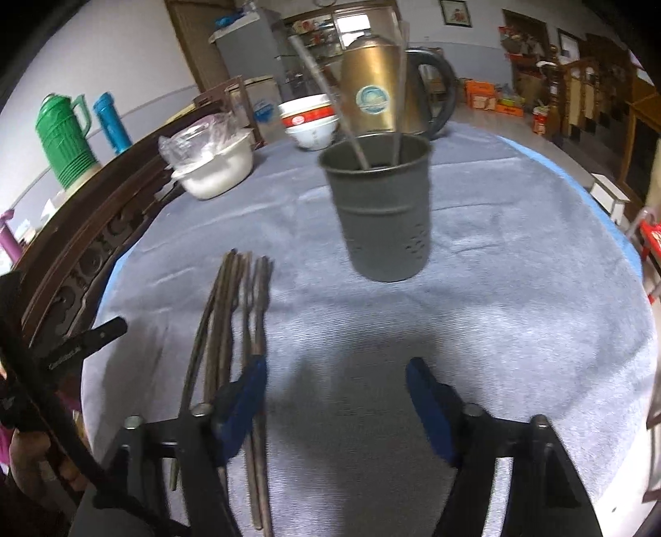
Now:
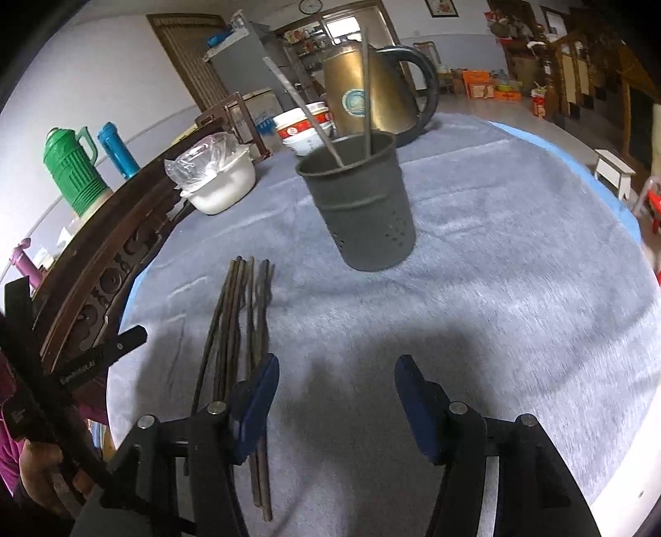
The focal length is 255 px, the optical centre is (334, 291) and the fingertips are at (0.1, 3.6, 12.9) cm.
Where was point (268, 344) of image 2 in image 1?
[266, 353]
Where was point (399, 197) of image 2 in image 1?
[425, 209]
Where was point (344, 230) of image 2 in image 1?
[363, 236]
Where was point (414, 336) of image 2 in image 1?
[429, 357]
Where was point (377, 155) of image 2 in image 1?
[411, 163]
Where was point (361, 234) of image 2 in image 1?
[381, 242]
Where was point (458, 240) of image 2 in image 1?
[473, 258]
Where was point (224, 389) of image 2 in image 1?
[215, 393]
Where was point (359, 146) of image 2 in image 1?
[386, 148]
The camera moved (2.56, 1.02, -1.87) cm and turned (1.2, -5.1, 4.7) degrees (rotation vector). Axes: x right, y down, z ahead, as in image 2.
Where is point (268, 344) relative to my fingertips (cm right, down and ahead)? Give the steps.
In image 1: (266, 353)
Lens distortion: small
Without the rotation = (266, 353) rotated by (-1.2, 5.1, -4.7) degrees = (295, 362)
Parallax in x = 295 − 268 = 27 px
Pixels from centre = 295 − 334 = -39 px
Depth = (focal length × move right − pixels from centre × move ahead) ÷ parallax = (255 × 2.56 − (-39) × (-1.87)) ÷ 27 = (652.8 − 72.93) ÷ 27 = 579.87 ÷ 27 = 21.5 cm
Right of the camera ≈ -5.8 cm
Down from the camera ≈ 4.7 cm
From the fingertips = (right, down, depth) − fingertips = (-5.8, 4.7, 21.5) − (0.1, 3.6, 12.9) = (-5.9, 1.1, 8.6) cm
Between the fingers? no
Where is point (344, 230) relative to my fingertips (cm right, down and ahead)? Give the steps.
In image 1: (363, 236)
Lens distortion: small
Without the rotation = (363, 236) rotated by (-1.2, 5.1, -4.7) degrees = (382, 238)
Parallax in x = 382 − 344 = 38 px
Pixels from centre = 382 − 334 = 48 px
Depth = (focal length × move right − pixels from centre × move ahead) ÷ parallax = (255 × 2.56 − 48 × (-1.87)) ÷ 38 = (652.8 − (-89.76)) ÷ 38 = 742.56 ÷ 38 = 19.5 cm
Right of the camera = (x − centre x) × depth ÷ focal length = (344 − 334) × 19.5 ÷ 255 = 0.8 cm
Down from the camera = (y − centre y) × depth ÷ focal length = (230 − 291) × 19.5 ÷ 255 = -4.7 cm
From the fingertips = (right, down, depth) − fingertips = (0.8, -4.7, 19.5) − (0.1, 3.6, 12.9) = (0.7, -8.3, 6.6) cm
Between the fingers? no
